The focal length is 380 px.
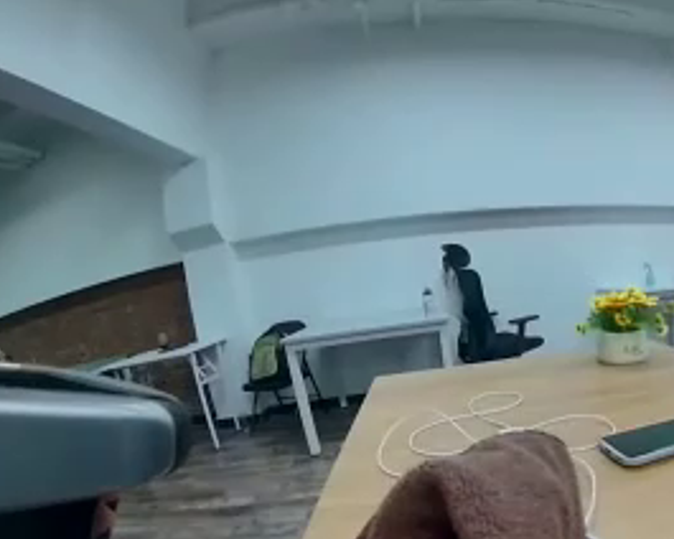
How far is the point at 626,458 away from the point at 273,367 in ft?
8.98

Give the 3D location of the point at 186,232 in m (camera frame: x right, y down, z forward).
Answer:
(-1.175, -0.304, 3.295)

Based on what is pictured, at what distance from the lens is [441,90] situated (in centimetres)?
296.9

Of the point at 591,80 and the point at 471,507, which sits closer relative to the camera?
the point at 471,507

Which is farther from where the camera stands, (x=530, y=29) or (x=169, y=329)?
(x=169, y=329)

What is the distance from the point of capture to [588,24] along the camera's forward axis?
8.748ft

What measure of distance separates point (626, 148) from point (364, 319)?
2.54 meters

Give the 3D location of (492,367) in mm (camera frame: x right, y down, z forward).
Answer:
(365, 234, 868)

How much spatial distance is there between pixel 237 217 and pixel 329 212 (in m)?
0.73

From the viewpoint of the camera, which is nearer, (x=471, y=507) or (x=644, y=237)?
(x=471, y=507)

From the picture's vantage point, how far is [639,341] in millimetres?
651

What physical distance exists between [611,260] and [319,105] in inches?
104.45

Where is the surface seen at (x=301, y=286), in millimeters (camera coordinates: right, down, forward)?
(-278, 126, 3229)

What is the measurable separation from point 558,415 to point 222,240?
3.10 metres

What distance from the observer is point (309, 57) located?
126.55 inches

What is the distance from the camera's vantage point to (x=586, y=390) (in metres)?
0.57

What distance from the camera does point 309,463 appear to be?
2210mm

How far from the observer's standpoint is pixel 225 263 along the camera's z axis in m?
3.31

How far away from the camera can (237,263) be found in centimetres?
335.3

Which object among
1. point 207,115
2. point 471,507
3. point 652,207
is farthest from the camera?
point 207,115

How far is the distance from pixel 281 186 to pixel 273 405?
5.673 ft

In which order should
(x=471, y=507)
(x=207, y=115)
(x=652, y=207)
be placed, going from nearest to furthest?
(x=471, y=507)
(x=652, y=207)
(x=207, y=115)

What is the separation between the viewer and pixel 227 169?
333.3 cm
